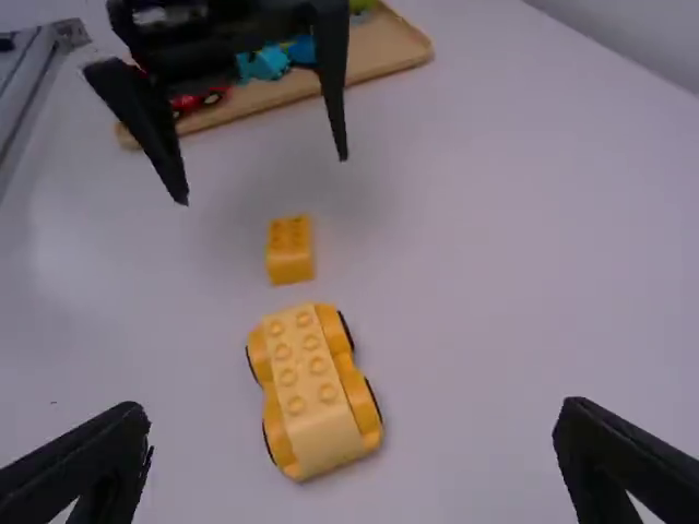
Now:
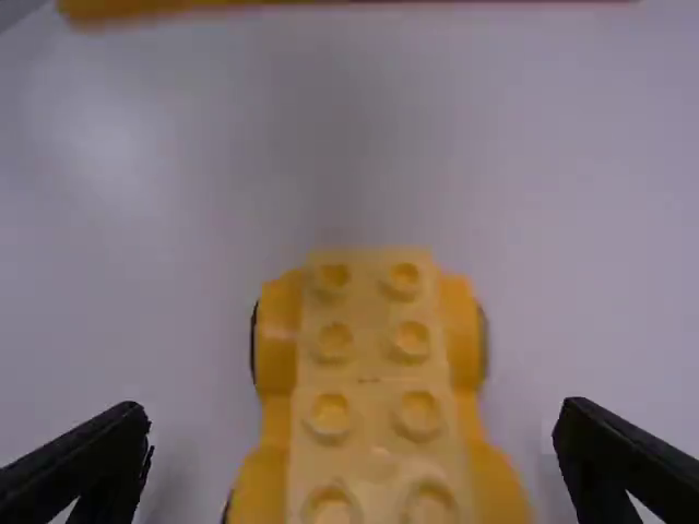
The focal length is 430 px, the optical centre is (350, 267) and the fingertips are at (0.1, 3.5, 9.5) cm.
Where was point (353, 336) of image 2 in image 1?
[288, 346]
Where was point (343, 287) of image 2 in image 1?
[280, 328]
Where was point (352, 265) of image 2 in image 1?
[281, 318]
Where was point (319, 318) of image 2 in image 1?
[273, 344]
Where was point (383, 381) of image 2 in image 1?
[304, 358]
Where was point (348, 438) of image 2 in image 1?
[295, 381]
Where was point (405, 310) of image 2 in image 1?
[306, 329]
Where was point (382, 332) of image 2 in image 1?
[300, 341]
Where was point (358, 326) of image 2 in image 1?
[290, 342]
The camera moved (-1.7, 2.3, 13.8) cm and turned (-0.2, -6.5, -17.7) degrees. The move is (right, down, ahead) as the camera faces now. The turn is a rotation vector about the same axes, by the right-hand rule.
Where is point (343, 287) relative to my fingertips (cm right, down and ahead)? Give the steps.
Same point in image 1: (280, 328)
Lens distortion: small, but the point shifts too little to triangulate reliably
Depth ≈ 10.3 cm
Right of the camera = (x - centre x) × depth / focal length = (343 - 350) × 10.3 / 430 = -0.2 cm
Down from the camera = (y - centre y) × depth / focal length = (287 - 267) × 10.3 / 430 = 0.5 cm
From the fingertips = (right, down, depth) - fingertips = (-0.2, 0.5, 10.3) - (0.1, 3.5, 9.5) = (-0.3, -3.0, 0.8) cm
Between the fingers? no
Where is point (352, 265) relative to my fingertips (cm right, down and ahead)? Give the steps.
Same point in image 1: (281, 318)
Lens distortion: small, but the point shifts too little to triangulate reliably
Depth ≈ 10.7 cm
Right of the camera = (x - centre x) × depth / focal length = (352 - 350) × 10.7 / 430 = 0.0 cm
Down from the camera = (y - centre y) × depth / focal length = (265 - 267) × 10.7 / 430 = 0.0 cm
From the fingertips = (right, down, depth) - fingertips = (0.0, 0.0, 10.7) - (0.1, 3.5, 9.5) = (-0.1, -3.5, 1.2) cm
Between the fingers? no
